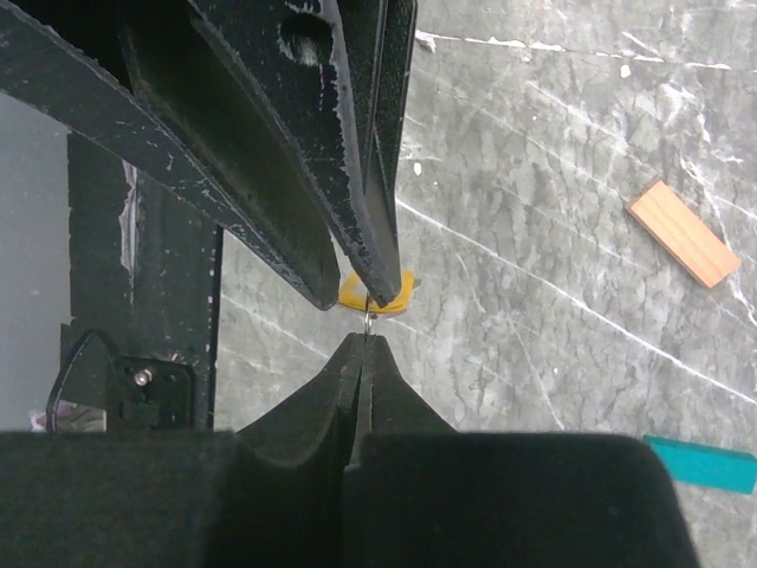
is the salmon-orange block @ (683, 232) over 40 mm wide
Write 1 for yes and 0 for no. 0
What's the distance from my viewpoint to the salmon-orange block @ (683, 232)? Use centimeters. about 32.2 cm
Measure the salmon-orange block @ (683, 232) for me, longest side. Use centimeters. about 7.8 cm
